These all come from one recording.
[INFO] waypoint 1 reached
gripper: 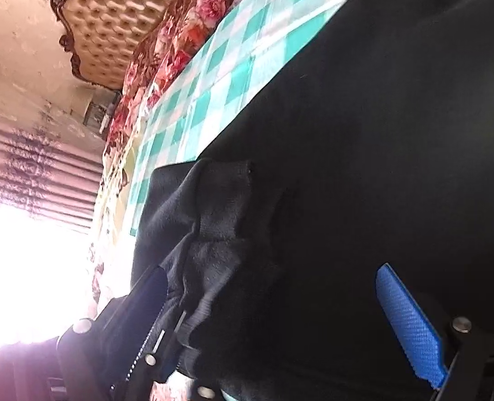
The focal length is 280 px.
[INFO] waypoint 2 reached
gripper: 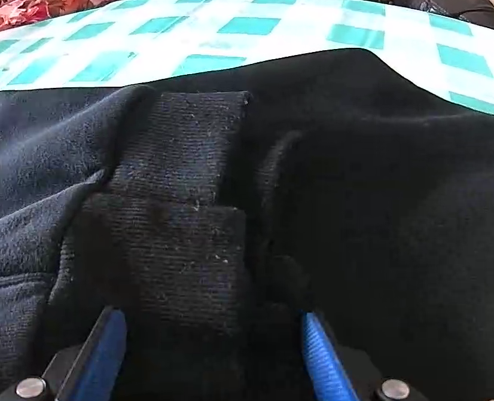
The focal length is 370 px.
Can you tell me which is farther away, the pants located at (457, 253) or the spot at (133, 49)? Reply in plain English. The spot at (133, 49) is the farther one.
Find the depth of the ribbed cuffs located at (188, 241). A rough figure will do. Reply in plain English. Estimated at 5 inches.
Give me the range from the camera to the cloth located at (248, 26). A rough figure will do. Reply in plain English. Depth: 15 inches.
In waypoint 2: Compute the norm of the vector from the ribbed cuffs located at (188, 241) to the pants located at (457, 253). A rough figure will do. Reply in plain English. Approximately 5 inches.
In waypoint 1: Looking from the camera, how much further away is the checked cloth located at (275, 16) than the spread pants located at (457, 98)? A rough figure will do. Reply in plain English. Approximately 9 inches.
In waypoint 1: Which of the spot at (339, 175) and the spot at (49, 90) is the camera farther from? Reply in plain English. The spot at (49, 90), it's more distant.
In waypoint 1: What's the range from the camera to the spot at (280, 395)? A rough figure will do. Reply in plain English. I'd say 6 inches.
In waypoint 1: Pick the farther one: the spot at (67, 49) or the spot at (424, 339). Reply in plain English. Farther: the spot at (67, 49)
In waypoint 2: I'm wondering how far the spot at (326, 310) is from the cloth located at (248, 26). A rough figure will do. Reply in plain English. ~14 inches
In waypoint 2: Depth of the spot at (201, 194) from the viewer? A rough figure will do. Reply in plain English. The camera is 6 inches from the spot at (201, 194).
